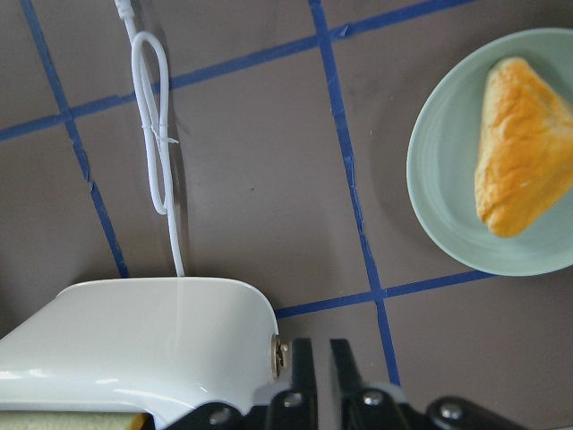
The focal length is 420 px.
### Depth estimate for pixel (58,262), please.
Approximately 16.9 inches

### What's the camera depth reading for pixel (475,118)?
Approximately 13.8 inches

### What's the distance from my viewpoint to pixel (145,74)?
Approximately 14.3 inches

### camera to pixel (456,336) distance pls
Approximately 16.2 inches

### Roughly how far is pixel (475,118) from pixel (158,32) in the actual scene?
Approximately 11.0 inches

